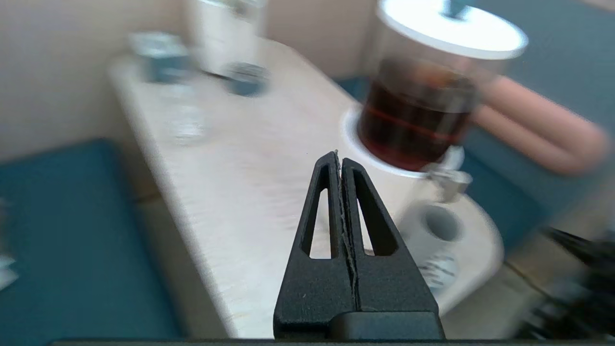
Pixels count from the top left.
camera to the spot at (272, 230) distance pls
67.0 cm
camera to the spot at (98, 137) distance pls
131.8 cm
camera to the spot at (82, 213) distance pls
99.0 cm
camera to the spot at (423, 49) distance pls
39.0 cm
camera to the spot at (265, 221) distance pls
68.4 cm
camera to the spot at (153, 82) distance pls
100.7 cm
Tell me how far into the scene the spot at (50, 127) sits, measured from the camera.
119.6 cm
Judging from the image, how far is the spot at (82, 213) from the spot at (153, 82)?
47.6 cm
